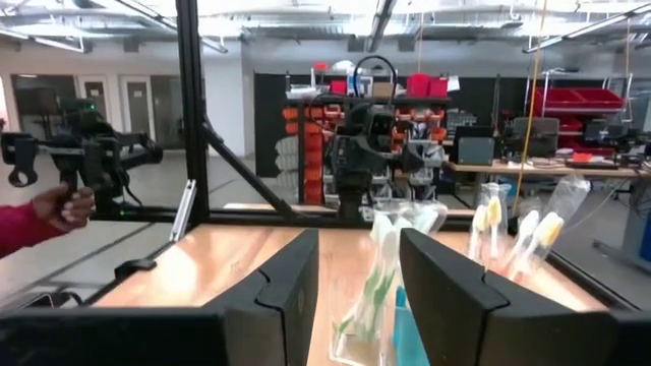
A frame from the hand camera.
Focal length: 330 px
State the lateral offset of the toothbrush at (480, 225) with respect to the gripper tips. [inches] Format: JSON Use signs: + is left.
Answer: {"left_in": -6.4}
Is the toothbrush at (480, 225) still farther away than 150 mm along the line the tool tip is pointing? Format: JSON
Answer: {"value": true}
